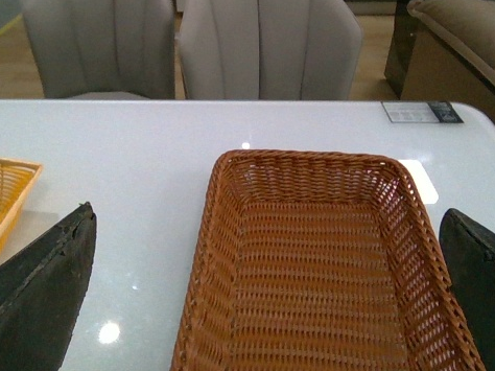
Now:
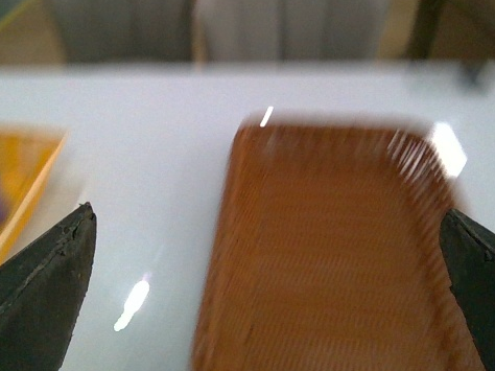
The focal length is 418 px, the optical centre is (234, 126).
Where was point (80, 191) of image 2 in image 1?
hidden
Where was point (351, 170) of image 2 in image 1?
[329, 200]
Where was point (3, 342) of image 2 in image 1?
on the gripper
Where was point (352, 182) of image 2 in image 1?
[330, 211]
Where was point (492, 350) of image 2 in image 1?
on the gripper
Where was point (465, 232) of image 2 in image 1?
on the gripper
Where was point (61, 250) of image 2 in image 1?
on the gripper
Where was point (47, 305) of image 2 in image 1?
on the gripper
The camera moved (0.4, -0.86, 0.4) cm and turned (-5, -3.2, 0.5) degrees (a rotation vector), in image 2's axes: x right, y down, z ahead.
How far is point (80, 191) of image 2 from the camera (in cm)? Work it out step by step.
Match in image 1: hidden, so can't triangulate
Estimated depth ≈ 51.3 cm
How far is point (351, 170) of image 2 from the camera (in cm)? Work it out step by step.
Match in image 1: (329, 200)
Lens distortion: small
Without the rotation = (329, 200) rotated by (5, 3.2, -0.5) degrees = (353, 163)
Disparity in y = 163 - 170 = -7 px, too small to triangulate
Estimated depth ≈ 50.0 cm
